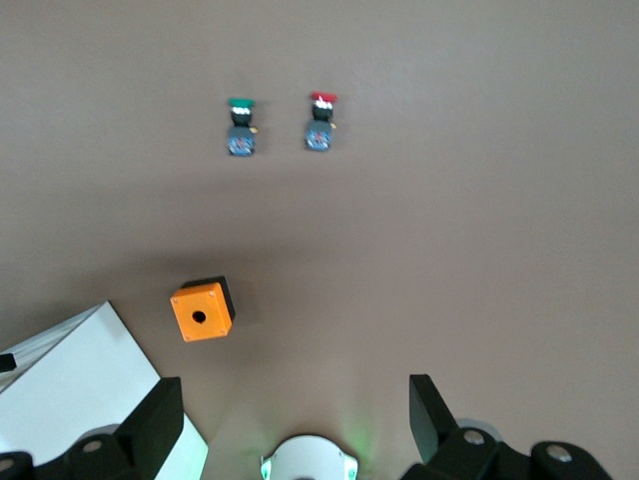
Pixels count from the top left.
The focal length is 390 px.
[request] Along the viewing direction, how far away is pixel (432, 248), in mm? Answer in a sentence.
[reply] Pixel (432, 248) has a depth from the camera of 628 millimetres.
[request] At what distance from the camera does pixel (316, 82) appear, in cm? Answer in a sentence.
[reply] From the viewpoint of this photo, pixel (316, 82) is 55.5 centimetres away.
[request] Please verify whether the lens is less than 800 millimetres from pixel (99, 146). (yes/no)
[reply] Yes
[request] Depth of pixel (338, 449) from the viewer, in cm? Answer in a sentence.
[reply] The estimated depth of pixel (338, 449) from the camera is 74.3 centimetres.
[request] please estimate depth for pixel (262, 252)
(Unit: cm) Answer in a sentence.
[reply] Seen from the camera, pixel (262, 252) lies at a depth of 63.4 centimetres.
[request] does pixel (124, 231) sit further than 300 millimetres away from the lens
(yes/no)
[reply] Yes
